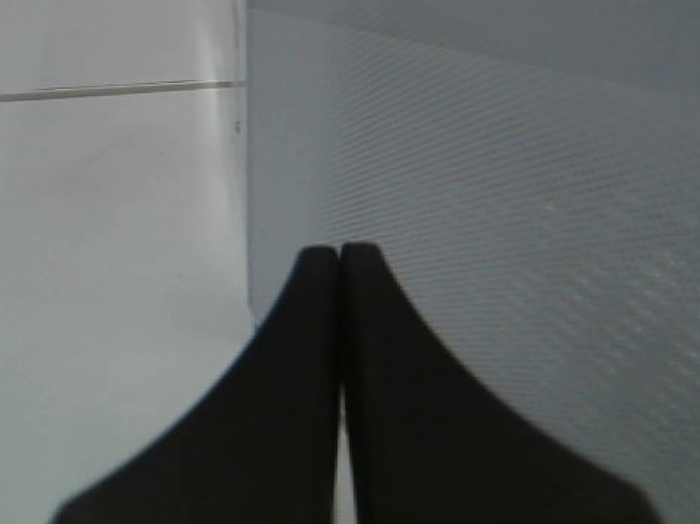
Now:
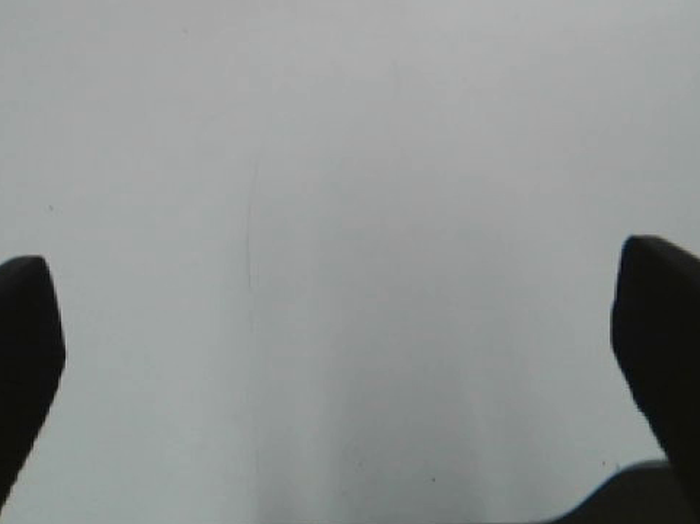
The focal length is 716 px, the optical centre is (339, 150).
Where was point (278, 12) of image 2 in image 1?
[86, 427]
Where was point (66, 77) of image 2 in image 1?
out of view
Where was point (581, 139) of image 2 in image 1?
out of view
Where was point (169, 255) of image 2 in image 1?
out of view
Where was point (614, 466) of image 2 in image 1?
out of view
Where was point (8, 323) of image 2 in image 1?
on the gripper
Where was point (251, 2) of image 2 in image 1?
[41, 412]
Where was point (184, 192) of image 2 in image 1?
out of view
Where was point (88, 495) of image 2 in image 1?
out of view
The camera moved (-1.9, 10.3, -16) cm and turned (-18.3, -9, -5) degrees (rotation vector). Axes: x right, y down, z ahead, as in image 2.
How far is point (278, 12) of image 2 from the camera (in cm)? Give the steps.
In image 1: (86, 427)
Lens distortion: small
With the camera's turn undone = (86, 427) rotated by (18.3, 9, 5) degrees = (208, 164)
Shift in y = 164 − 12 = 152 px
Pixels from centre = 164 − 150 = 14 px
Depth = (focal length × move down − pixels from centre × move ahead) / shift = (716 × 10.3 − 14 × (-16)) / 152 = (7374.8 − (-224)) / 152 = 7598.8 / 152 = 50.0 cm
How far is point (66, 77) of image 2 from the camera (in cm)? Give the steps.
In image 1: out of view, so can't triangulate
Depth by eye ≈ 47.3 cm
